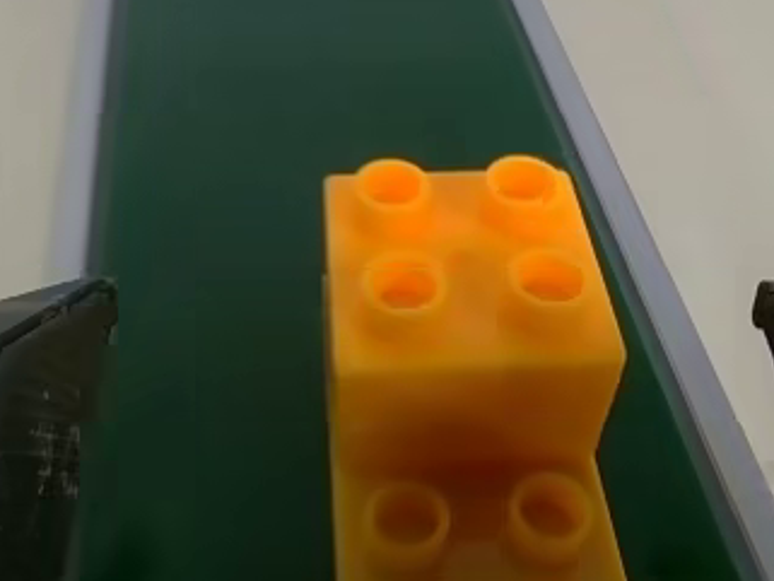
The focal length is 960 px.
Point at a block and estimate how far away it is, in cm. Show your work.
Location: (483, 449)
Opposite edges: (333, 479), (596, 469)
Span in the image = sqrt((596 - 333)^2 + (479 - 469)^2) = 263 px
Actual span ≈ 2.6 cm
Depth = focal length * actual span / span in the image = 960 * 2.6 / 263 = 9.5 cm
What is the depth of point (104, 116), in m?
0.161
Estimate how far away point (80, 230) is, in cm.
14.2
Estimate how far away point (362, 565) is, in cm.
9.4
